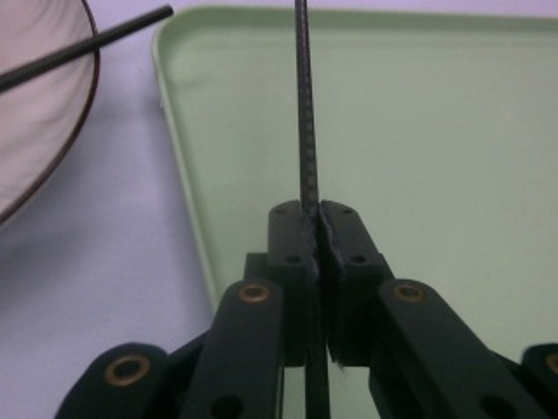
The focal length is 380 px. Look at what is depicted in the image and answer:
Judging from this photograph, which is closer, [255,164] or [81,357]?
[81,357]

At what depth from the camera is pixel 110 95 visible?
16.1cm

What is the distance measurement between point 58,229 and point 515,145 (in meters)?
0.239

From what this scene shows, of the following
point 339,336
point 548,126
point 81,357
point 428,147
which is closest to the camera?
point 339,336

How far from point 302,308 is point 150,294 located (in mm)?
76

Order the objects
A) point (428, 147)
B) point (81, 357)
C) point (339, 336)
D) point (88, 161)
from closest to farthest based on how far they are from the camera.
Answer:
point (339, 336) < point (81, 357) < point (88, 161) < point (428, 147)

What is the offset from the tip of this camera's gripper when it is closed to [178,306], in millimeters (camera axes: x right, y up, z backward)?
(-44, -27, -21)

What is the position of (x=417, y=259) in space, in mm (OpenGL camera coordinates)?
(62, -22, -169)

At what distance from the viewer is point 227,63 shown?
18.5 cm

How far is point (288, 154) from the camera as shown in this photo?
0.566 ft

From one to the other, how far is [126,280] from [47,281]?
25 mm

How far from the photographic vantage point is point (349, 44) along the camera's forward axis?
216 millimetres

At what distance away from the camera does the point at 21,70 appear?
118mm

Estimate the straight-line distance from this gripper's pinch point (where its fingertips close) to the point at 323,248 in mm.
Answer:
23

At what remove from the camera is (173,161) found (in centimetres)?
15.8

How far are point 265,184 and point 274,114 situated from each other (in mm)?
38

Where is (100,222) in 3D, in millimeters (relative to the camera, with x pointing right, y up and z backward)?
(-66, -5, -139)

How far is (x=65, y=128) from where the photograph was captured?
127 mm

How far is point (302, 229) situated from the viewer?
0.092 m

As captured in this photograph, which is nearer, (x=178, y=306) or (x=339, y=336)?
(x=339, y=336)

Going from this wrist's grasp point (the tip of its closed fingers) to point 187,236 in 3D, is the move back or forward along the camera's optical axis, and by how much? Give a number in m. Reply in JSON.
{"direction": "forward", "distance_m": 0.032}

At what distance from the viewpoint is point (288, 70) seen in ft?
0.637

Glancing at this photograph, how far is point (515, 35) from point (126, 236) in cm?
29.7

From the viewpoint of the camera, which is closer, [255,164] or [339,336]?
[339,336]

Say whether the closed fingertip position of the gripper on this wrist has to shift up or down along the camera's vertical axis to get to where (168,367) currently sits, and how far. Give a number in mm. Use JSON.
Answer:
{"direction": "down", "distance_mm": 17}

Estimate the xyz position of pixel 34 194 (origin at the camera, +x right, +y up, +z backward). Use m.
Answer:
(-0.068, 0.004, -0.103)

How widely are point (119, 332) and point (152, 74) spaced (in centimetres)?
11.4
